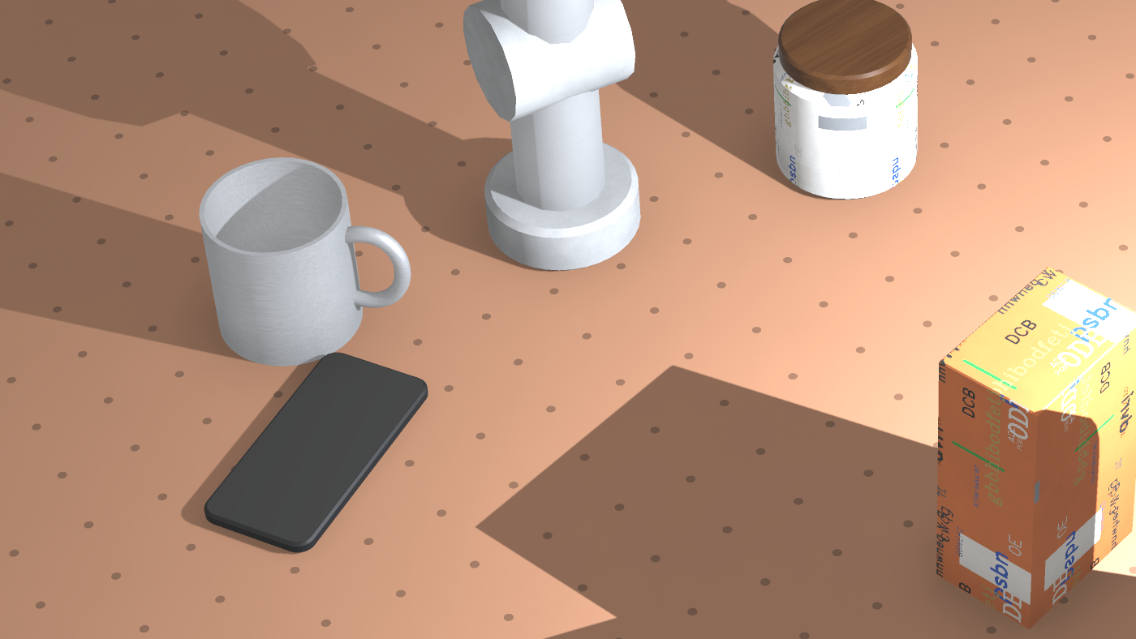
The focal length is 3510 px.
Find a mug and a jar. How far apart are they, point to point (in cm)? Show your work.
Mug: pixel (297, 283), depth ≈ 209.3 cm
Jar: pixel (845, 98), depth ≈ 215.5 cm
Offset across the image ≈ 35.1 cm
Depth offset = 215.5 - 209.3 = 6.2 cm
Straight-line distance = √(offset across the image² + depth offset²) = √(35.1² + 6.2²) = 35.6 cm
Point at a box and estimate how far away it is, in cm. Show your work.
Position in the image: (1036, 446)
Edges: (1034, 624), (1038, 275)
Apparent size = √((1038 - 1034)² + (624 - 275)²) = 349 px
True size ≈ 19.7 cm
Depth = focal length · true size / apparent size = 3510 · 19.7 / 349 = 198.1 cm
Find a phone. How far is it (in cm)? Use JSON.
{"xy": [316, 452], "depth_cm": 207.0}
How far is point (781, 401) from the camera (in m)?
2.09
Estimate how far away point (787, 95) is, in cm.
217.4
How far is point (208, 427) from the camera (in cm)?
210.2
